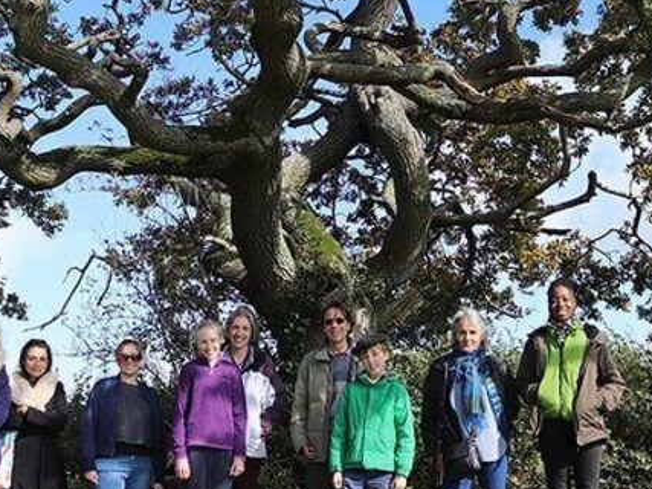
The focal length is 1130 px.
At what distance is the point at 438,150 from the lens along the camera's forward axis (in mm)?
16261

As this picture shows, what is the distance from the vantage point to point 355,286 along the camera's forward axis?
1225 centimetres

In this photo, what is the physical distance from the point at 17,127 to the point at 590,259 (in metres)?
9.15

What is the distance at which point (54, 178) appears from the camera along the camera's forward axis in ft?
33.7

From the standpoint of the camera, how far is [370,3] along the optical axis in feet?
47.1

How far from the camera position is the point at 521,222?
15.5 m

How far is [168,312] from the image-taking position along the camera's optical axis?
1216cm

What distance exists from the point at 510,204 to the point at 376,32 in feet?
9.98

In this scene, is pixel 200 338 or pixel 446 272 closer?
pixel 200 338

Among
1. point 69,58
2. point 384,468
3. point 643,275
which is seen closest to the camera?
point 384,468

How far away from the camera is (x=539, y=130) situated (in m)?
15.4

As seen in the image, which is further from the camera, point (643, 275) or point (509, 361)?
point (643, 275)

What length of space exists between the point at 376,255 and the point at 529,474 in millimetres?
4359

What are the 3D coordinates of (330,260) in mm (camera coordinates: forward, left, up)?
(12076, -45, -167)

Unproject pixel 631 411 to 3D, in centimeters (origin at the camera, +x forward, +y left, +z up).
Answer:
(1025, -267, -146)

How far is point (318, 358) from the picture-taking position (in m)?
8.40

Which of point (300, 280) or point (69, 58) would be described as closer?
point (69, 58)

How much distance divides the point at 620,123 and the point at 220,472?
6.69 meters

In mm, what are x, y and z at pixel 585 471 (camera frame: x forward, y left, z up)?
(8046, -1780, -1554)

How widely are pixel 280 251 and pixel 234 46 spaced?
314 cm

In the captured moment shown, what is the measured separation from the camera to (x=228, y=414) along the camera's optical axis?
323 inches

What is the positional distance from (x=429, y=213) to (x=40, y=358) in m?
6.33

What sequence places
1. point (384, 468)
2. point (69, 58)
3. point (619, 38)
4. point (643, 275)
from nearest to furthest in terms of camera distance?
point (384, 468)
point (69, 58)
point (619, 38)
point (643, 275)
